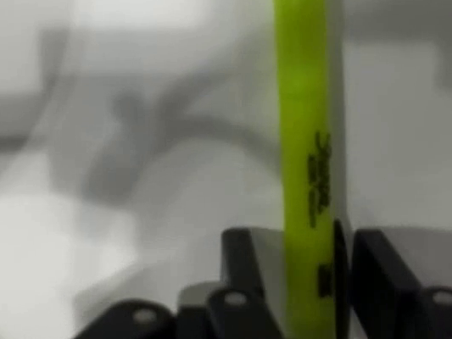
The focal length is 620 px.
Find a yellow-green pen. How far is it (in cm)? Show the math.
Pixel: (314, 280)
Endpoints: (280, 134), (329, 133)
Size in the image = √((329 - 280)² + (134 - 133)²) = 49 px
Actual size ≈ 1.2 cm
Distance = focal length · actual size / size in the image = 620 · 1.2 / 49 = 15.2 cm
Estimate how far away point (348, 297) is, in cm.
17.4
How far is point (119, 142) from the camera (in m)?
0.16
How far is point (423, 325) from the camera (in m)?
0.12
